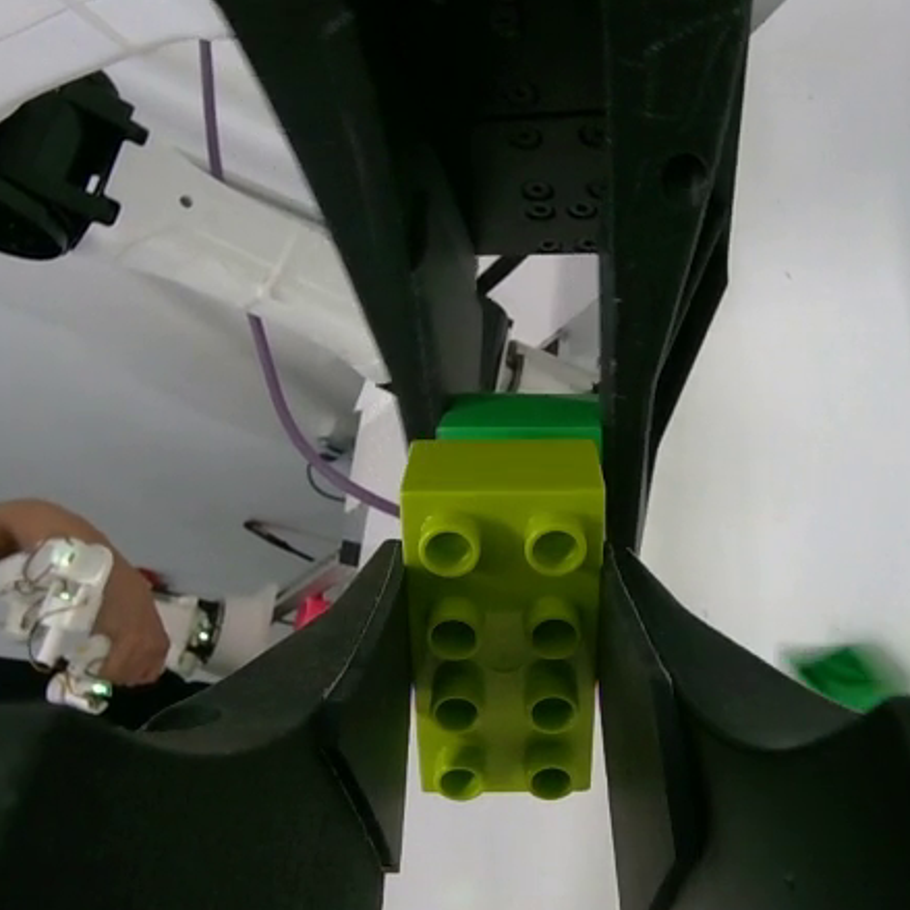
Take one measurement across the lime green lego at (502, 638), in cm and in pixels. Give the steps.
Real size ≈ 6.0 cm
Edge pixels: (502, 442), (502, 790)
Size in the image = 790 - 442 = 348 px
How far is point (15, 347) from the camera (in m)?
1.261
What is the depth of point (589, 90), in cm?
15.9
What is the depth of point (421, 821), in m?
0.649
